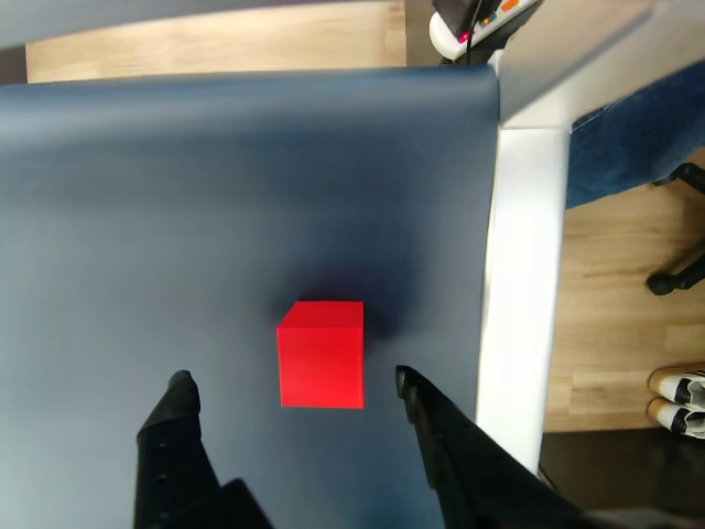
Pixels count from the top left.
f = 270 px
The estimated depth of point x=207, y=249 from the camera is 14 cm.
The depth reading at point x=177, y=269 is 14 cm.
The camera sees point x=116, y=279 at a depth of 14 cm.
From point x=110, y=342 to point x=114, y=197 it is 8 cm.
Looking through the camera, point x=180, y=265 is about 14 cm away.
